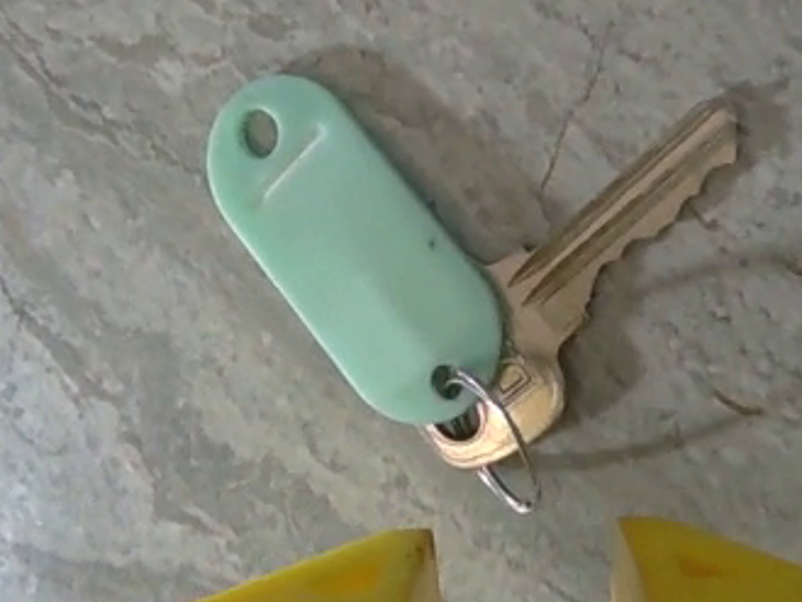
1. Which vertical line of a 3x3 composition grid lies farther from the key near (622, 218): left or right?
left
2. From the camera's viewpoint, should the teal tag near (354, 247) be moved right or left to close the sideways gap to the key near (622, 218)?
right
